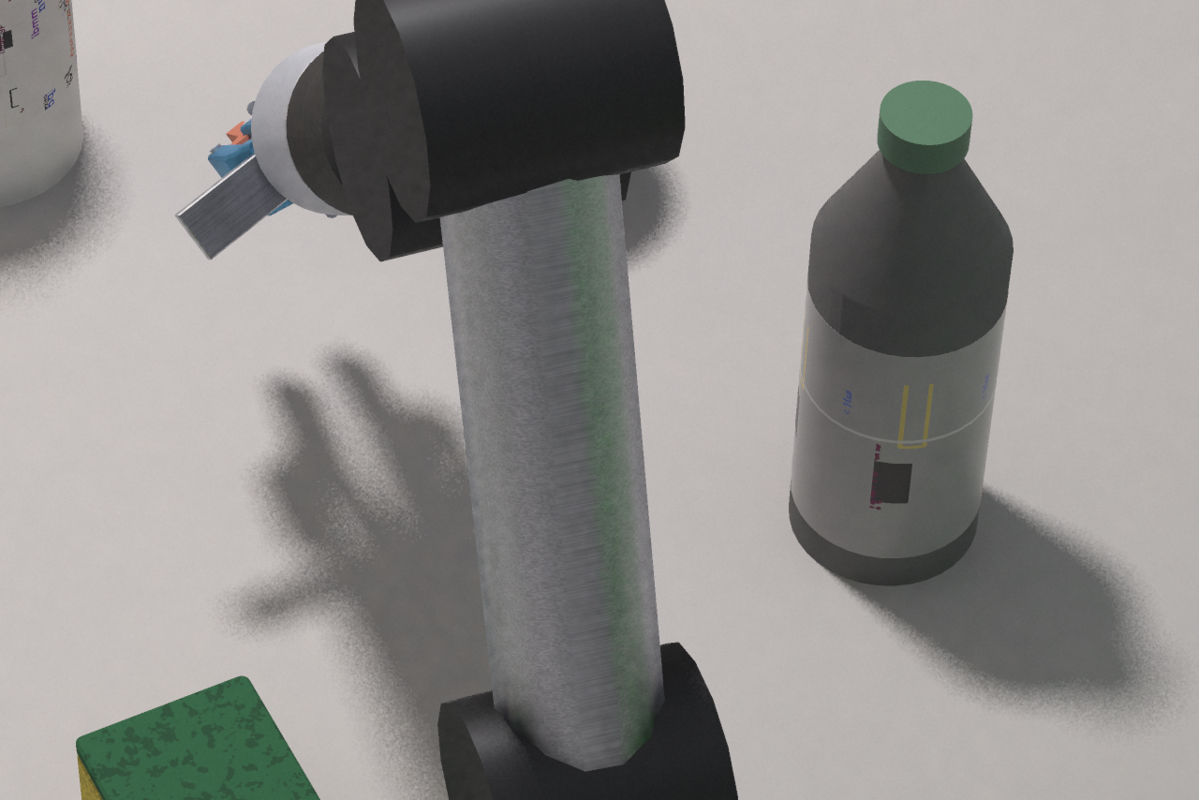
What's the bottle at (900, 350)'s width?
~0.2 feet

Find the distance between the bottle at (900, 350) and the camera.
~4.8 feet

